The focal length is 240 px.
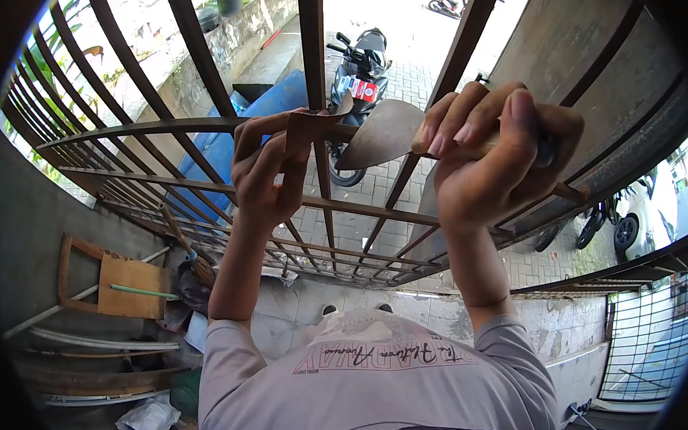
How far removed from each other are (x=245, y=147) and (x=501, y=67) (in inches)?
42.90

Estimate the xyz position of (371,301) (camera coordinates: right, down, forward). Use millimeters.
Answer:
(175, 548, 1441)

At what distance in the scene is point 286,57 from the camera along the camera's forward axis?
6.571 feet

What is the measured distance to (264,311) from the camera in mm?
1361

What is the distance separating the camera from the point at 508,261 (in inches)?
67.43

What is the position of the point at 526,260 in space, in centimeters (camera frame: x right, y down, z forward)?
(169.7, 41.8, 171.2)

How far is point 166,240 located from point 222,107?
167.4cm

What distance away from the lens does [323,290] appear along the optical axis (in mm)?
1459

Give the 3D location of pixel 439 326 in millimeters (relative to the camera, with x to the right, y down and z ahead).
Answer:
(646, 759, 1403)

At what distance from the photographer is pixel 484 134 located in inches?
4.68

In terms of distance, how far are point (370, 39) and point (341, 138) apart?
7.301 ft

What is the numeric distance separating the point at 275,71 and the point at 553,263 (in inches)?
132.35

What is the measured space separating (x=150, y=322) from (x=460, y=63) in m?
1.92

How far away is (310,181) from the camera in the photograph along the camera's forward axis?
6.406ft

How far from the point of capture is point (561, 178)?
22.0cm

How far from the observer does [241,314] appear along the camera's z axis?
1.187ft

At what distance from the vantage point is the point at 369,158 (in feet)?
0.65
